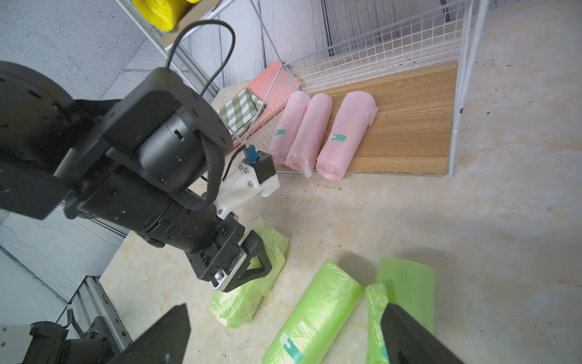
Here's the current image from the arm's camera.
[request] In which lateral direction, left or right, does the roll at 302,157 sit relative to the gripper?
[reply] Right
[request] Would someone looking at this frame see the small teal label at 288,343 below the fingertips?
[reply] Yes
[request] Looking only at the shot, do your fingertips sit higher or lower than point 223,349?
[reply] Higher
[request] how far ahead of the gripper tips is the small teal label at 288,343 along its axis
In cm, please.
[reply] 6.0 cm
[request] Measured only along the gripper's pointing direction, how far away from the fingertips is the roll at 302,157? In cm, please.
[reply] 23.5 cm
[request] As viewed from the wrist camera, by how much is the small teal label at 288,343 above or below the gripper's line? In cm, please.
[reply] 13.2 cm down
